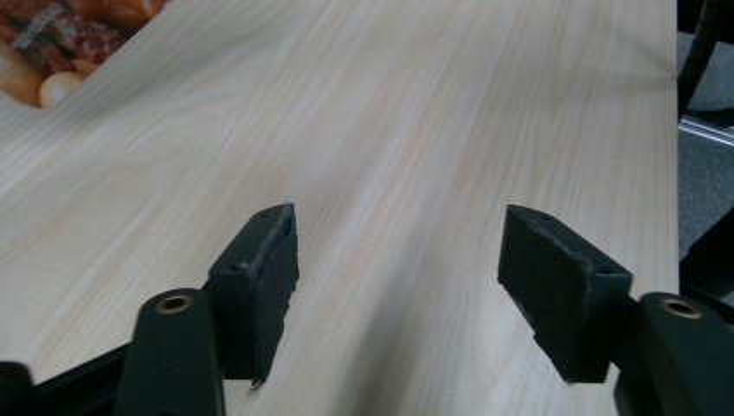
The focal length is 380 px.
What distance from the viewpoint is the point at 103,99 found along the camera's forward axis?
0.657ft

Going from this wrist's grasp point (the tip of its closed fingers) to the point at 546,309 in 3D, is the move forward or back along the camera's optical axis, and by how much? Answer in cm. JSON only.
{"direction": "back", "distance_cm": 3.0}

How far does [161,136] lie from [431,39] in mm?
167

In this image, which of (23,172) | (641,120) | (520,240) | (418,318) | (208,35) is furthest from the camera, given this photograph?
(208,35)

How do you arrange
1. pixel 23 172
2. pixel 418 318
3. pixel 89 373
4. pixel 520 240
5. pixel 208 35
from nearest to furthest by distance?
pixel 89 373 → pixel 520 240 → pixel 418 318 → pixel 23 172 → pixel 208 35

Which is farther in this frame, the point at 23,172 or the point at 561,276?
the point at 23,172

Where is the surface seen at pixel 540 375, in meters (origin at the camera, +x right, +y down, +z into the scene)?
(0.065, 0.062, 0.138)

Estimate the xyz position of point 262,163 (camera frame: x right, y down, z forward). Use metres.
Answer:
(-0.050, -0.021, 0.182)

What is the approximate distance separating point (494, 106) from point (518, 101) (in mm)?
15

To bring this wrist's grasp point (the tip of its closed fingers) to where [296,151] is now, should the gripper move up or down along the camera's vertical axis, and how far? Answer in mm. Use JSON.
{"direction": "up", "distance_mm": 34}

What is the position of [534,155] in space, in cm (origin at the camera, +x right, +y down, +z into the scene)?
(8.6, -2.7, 19.0)

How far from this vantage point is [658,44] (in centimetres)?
24.0

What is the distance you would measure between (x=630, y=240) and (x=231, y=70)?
8.77 inches

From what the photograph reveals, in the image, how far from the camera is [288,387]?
133 mm

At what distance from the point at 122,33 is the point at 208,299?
0.221m

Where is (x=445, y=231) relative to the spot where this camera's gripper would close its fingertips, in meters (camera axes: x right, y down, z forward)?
(0.025, 0.004, 0.054)

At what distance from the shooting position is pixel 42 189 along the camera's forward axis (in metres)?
0.171

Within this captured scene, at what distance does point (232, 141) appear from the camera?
0.188 metres

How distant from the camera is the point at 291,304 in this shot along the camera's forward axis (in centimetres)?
14.8

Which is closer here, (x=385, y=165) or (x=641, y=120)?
(x=385, y=165)

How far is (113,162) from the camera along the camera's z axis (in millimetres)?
180

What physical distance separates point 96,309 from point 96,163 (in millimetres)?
74

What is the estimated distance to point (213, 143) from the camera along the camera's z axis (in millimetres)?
188

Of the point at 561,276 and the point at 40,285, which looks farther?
the point at 40,285

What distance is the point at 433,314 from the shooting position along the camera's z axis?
0.485 ft

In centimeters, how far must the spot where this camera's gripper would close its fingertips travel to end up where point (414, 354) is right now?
5.6

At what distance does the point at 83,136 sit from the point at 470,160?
0.195 meters
